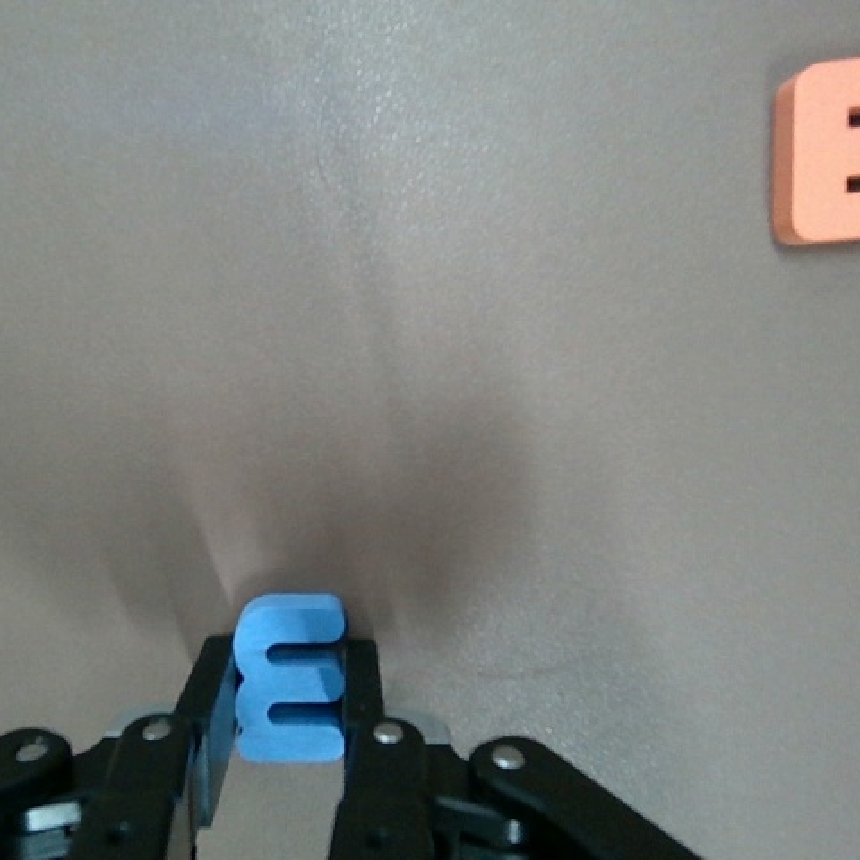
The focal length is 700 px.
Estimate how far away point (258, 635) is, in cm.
14.7
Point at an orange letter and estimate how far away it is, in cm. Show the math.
Pixel: (839, 147)
Opposite edges: (835, 60), (835, 242)
Apparent span = 242 - 60 = 182 px
Actual span ≈ 3.2 cm
Depth = focal length × actual span / apparent span = 700 × 3.2 / 182 = 12.3 cm
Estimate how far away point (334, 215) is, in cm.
14.2
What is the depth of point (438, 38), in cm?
13.5
